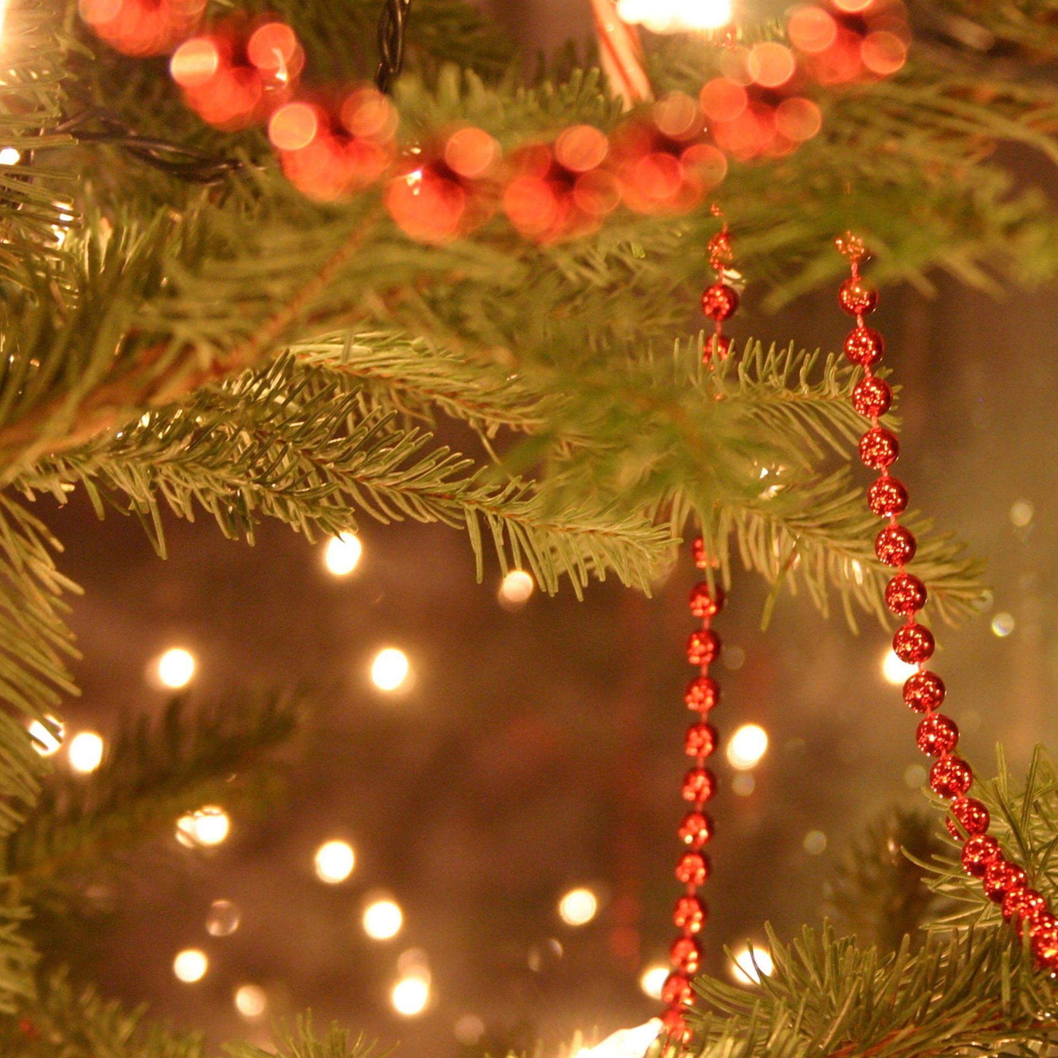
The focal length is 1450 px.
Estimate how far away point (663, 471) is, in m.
0.179
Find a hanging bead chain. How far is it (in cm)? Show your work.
Location: (702, 689)
Endpoints: (682, 1041), (716, 209)
Span in pixels = √((716 - 682)² + (1041 - 209)²) = 833 px
Real span ≈ 18.8 cm
Depth = focal length × real span / span in pixels = 1450 × 18.8 / 833 = 32.7 cm
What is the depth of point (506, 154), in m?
0.174
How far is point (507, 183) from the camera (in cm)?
17.4
